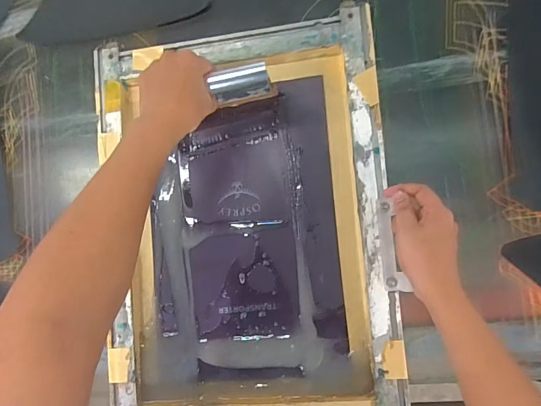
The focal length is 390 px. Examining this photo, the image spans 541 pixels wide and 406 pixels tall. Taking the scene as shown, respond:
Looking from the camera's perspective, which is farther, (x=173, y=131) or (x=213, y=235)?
(x=213, y=235)

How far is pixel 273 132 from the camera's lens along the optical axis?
571 mm

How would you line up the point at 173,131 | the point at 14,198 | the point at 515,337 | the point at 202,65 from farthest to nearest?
1. the point at 14,198
2. the point at 515,337
3. the point at 202,65
4. the point at 173,131

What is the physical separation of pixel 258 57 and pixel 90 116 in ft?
0.882

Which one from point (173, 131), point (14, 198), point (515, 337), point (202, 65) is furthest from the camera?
point (14, 198)

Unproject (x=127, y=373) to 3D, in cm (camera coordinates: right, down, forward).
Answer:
(-19.9, 23.7, 51.4)

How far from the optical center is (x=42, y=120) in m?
0.596

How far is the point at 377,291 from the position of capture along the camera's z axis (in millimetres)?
510

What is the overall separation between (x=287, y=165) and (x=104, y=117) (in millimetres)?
274

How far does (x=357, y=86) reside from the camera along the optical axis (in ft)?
1.782

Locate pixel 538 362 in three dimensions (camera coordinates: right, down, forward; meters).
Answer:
(0.337, 0.203, 0.512)

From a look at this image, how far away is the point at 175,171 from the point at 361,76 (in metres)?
0.285

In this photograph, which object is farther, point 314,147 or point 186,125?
point 314,147

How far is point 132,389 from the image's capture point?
0.511 m

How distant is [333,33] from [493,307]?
1.367 ft

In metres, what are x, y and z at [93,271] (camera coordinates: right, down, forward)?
(-0.135, 0.052, 0.285)

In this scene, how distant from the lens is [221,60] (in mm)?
561

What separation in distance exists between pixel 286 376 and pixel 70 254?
356mm

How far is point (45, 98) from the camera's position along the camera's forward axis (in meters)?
0.600

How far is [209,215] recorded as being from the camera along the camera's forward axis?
0.558m

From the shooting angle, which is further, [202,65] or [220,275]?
[220,275]

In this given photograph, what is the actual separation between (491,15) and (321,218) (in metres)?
0.347

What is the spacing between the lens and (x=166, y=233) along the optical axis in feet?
1.827
